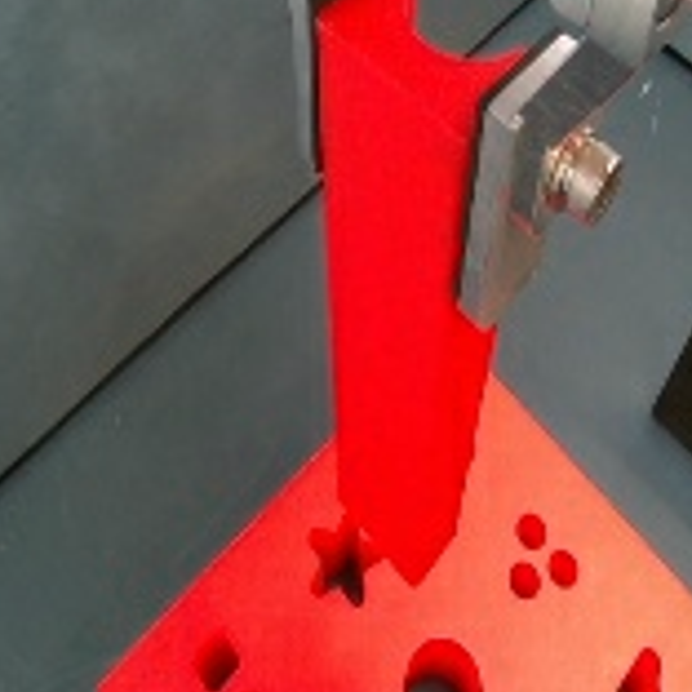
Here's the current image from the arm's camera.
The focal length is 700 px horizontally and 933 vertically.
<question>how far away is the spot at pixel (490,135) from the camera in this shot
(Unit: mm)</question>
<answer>112</answer>
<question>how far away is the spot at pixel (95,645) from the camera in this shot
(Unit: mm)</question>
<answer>373</answer>
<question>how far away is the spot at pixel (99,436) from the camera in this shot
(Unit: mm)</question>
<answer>425</answer>
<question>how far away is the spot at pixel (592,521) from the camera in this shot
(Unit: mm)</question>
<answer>343</answer>
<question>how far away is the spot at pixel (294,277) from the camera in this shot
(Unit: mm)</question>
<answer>473</answer>
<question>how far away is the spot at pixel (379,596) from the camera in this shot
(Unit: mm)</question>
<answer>330</answer>
